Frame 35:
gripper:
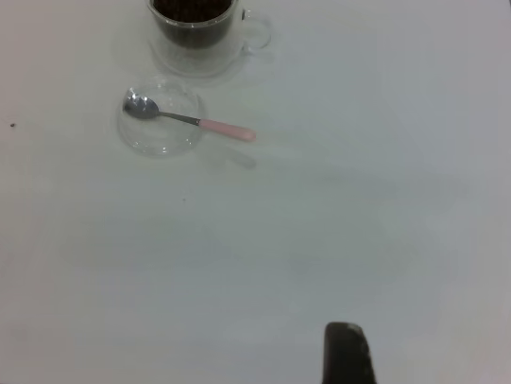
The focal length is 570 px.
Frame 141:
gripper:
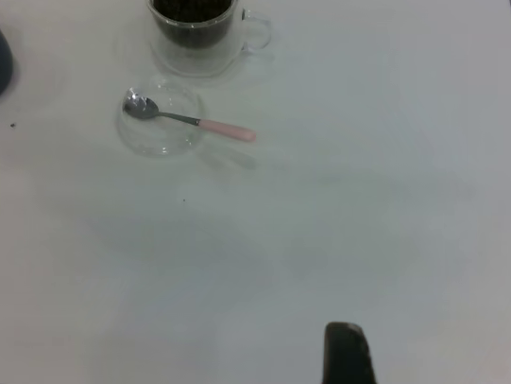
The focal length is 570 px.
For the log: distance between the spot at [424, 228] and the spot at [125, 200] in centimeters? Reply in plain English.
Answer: A straight line from the spot at [424, 228] to the spot at [125, 200] would be 26.9 centimeters long.
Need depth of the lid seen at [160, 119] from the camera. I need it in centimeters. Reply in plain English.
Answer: The range from the camera to the lid seen at [160, 119] is 56.4 centimeters.
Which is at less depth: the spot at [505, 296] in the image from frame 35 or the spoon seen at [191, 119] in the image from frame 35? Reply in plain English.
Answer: The nearer to the camera, of the spot at [505, 296] in the image from frame 35 and the spoon seen at [191, 119] in the image from frame 35, is the spot at [505, 296] in the image from frame 35.
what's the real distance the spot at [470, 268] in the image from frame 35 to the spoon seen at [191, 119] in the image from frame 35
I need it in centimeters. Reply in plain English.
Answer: A straight line from the spot at [470, 268] in the image from frame 35 to the spoon seen at [191, 119] in the image from frame 35 would be 29.0 centimeters long.
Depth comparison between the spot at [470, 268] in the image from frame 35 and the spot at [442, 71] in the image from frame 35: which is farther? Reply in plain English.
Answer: Comparing the spot at [470, 268] in the image from frame 35 with the spot at [442, 71] in the image from frame 35, the object at greater depth is the spot at [442, 71] in the image from frame 35.
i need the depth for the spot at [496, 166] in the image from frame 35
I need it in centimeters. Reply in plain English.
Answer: From where the picture was taken, the spot at [496, 166] in the image from frame 35 is about 54.8 centimeters away.
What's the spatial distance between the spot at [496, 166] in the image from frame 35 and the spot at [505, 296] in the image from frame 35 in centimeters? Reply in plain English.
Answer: Taking depth into account, the spot at [496, 166] in the image from frame 35 and the spot at [505, 296] in the image from frame 35 are 13.1 centimeters apart.
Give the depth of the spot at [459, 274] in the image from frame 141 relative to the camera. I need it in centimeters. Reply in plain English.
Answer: The scene depth at the spot at [459, 274] in the image from frame 141 is 49.2 centimeters.
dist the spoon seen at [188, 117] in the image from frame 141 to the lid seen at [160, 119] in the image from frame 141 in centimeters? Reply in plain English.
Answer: The distance separating the spoon seen at [188, 117] in the image from frame 141 and the lid seen at [160, 119] in the image from frame 141 is roughly 2.8 centimeters.
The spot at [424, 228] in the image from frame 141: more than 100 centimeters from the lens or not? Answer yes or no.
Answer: no
